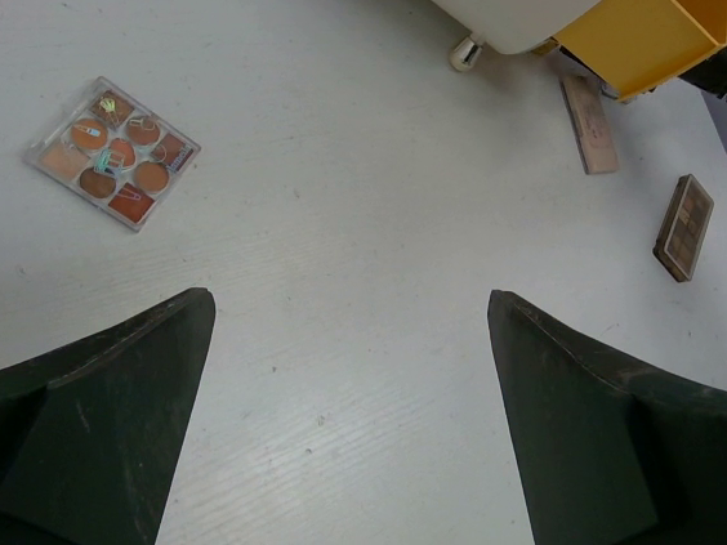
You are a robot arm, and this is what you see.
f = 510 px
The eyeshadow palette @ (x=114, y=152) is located 8.5in from the end effector's fingertips.
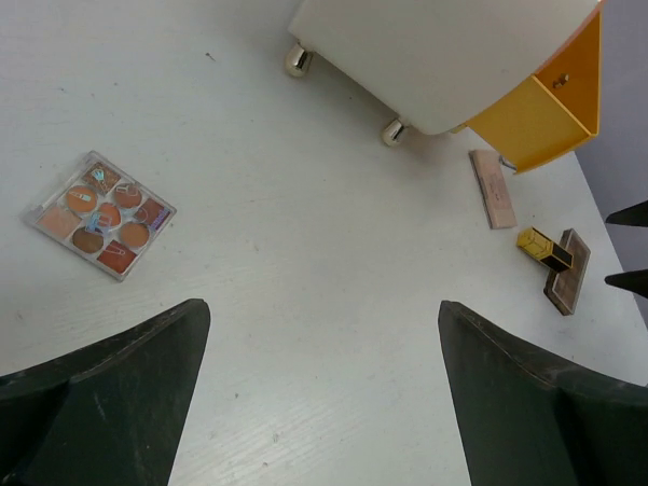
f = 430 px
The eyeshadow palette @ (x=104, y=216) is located 8.6in from the end effector's fingertips.
